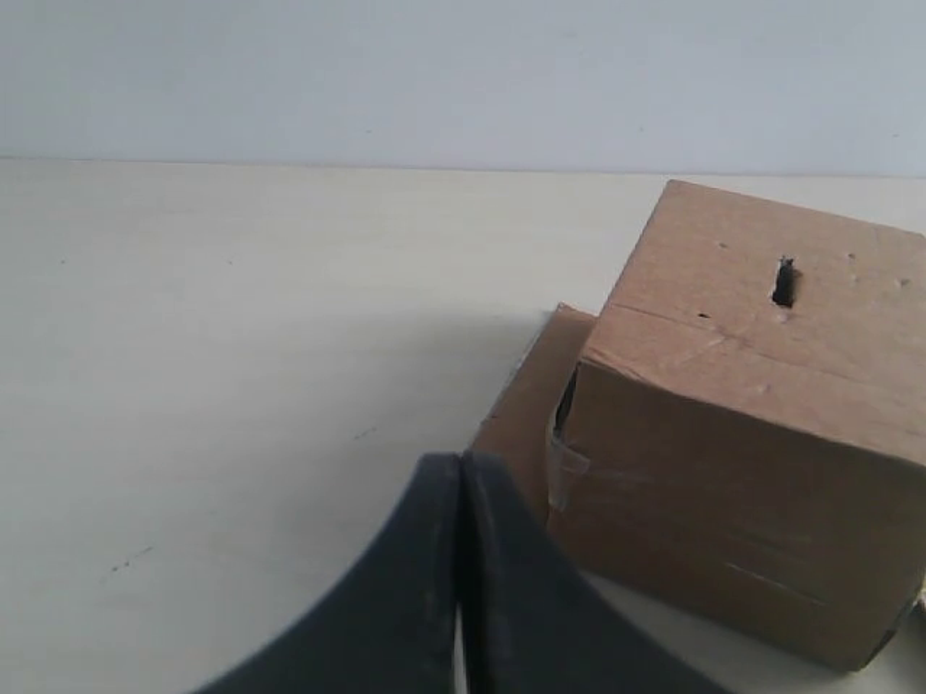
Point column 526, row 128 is 40 millimeters above the table.
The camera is 271 millimeters above the table.
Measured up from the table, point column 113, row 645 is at 0 millimeters.
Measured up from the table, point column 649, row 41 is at 121 millimeters.
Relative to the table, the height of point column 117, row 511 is 0 millimeters.
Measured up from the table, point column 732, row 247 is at 109 millimeters.
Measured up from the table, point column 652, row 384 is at 110 millimeters.
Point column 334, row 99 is 63 millimeters above the table.
